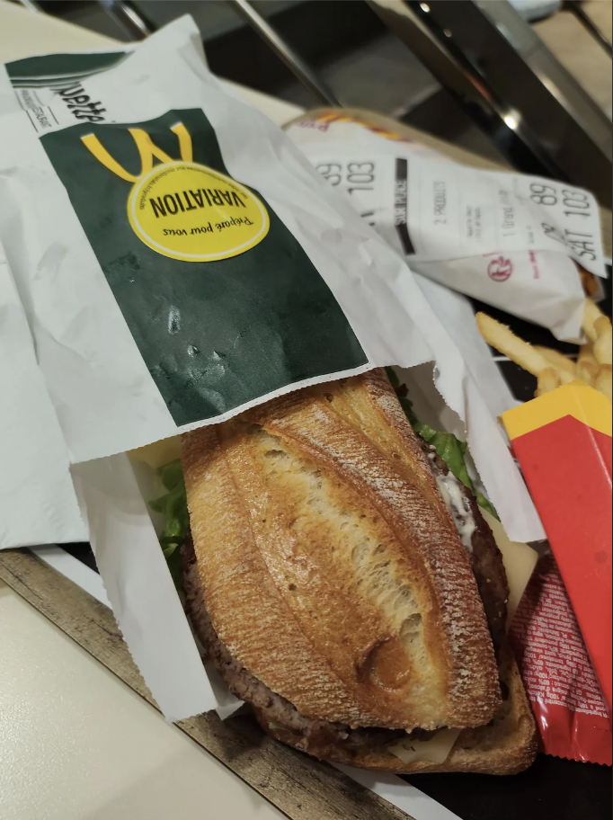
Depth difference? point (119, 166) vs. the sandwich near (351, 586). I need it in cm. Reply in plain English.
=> Point (119, 166) is more remote from the camera than the sandwich near (351, 586) by 3.9 cm.
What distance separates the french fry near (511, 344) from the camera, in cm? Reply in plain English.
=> From the look of it, the french fry near (511, 344) is 30.1 cm from the camera.
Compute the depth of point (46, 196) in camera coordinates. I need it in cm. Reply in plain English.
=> Point (46, 196) has a depth from the camera of 25.2 cm.
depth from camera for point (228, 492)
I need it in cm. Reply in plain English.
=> Point (228, 492) is at a depth of 24.3 cm.
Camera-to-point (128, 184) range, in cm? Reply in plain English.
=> The distance between the lens and point (128, 184) is 26.0 cm.
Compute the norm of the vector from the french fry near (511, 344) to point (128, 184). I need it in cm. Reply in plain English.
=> Point (128, 184) lies at a distance from the french fry near (511, 344) of about 15.9 cm.
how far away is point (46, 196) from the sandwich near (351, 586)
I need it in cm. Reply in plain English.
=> The distance of the sandwich near (351, 586) from point (46, 196) is about 16.4 cm.
